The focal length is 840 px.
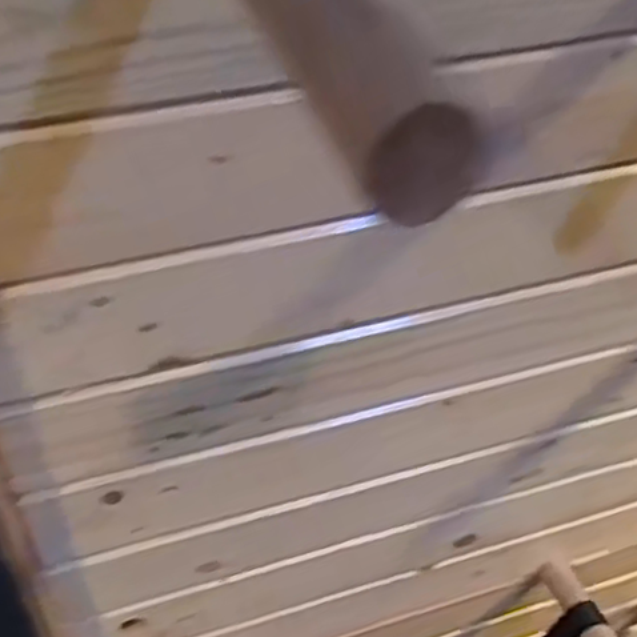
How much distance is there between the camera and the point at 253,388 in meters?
0.49

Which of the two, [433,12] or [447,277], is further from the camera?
[447,277]

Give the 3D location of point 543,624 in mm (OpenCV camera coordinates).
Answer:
(216, 294, 794)

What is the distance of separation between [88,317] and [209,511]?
0.19 meters

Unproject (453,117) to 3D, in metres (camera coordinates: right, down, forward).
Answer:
(0.023, -0.034, 0.153)

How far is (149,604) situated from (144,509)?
11.6 centimetres

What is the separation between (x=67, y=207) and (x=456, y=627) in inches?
23.30

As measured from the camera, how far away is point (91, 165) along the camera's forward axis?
369 mm

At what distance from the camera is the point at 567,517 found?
74.0 centimetres

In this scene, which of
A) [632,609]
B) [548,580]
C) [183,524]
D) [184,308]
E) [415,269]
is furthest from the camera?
[632,609]

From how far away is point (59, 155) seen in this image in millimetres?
361

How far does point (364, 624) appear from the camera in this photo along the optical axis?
2.455ft

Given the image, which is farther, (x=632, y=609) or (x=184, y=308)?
(x=632, y=609)

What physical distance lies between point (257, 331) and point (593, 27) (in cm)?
21.8

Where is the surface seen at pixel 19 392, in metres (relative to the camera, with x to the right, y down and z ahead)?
(-0.153, 0.038, 0.425)

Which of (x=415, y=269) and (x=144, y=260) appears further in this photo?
(x=415, y=269)

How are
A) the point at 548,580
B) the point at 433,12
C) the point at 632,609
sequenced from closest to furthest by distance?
1. the point at 433,12
2. the point at 548,580
3. the point at 632,609

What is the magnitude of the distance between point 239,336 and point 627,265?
0.793 ft

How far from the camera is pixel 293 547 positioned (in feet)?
2.02

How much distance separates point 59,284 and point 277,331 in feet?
0.40

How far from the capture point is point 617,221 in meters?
0.50

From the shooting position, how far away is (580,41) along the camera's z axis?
413 millimetres

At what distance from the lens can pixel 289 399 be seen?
0.50 meters
